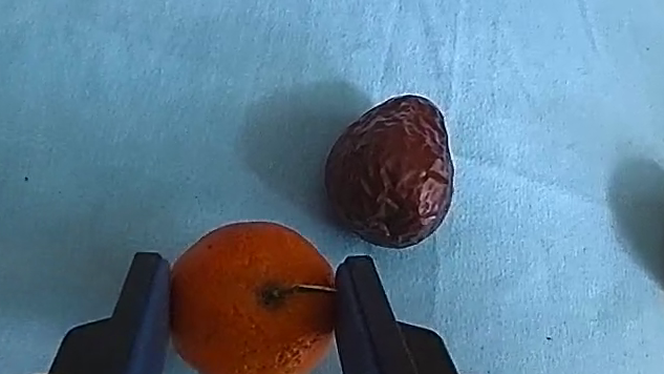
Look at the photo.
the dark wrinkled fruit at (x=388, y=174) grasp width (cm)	3.3
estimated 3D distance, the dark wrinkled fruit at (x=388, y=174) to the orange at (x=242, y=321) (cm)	5.8
